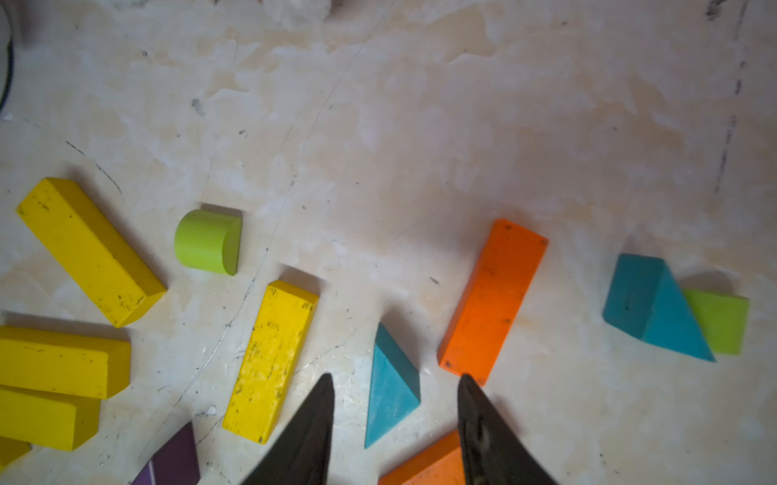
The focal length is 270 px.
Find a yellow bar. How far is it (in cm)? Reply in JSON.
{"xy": [287, 310], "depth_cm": 16.4}
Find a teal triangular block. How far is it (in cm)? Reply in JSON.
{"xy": [395, 384], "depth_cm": 15.3}
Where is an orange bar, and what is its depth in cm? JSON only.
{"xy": [435, 467], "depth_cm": 16.6}
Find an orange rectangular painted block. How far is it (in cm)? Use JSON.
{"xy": [511, 256], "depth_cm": 16.0}
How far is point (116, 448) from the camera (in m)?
0.185
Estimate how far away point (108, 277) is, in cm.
16.6
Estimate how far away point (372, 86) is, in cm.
17.2
